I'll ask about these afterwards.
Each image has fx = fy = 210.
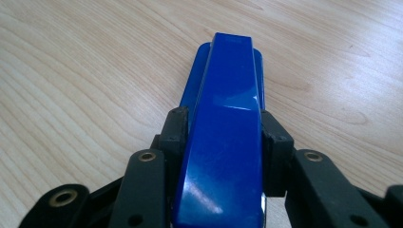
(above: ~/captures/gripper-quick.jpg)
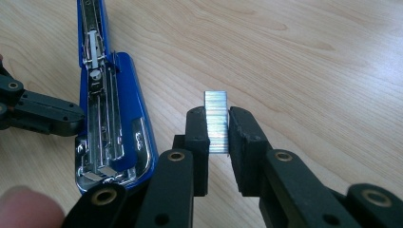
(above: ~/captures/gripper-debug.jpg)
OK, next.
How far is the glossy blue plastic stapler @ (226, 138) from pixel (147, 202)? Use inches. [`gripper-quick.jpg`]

Roughly 1.4 inches.

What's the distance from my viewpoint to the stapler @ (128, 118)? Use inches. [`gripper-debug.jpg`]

Estimated at 6.4 inches.

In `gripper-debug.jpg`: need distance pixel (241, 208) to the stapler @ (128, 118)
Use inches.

Around 4.2 inches, point to point.

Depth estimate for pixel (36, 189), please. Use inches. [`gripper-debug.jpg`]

The depth is 6.1 inches.

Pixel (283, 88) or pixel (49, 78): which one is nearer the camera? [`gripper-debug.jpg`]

Pixel (283, 88) is closer to the camera.

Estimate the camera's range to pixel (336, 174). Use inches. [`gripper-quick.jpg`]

Around 2.4 inches.

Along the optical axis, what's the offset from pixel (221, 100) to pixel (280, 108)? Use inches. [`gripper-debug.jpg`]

Pixel (280, 108) is farther by 2.9 inches.

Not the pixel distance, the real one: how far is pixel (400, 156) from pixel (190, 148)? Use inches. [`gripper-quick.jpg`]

Estimated: 5.4 inches.

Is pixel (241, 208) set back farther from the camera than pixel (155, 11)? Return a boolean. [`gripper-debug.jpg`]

false

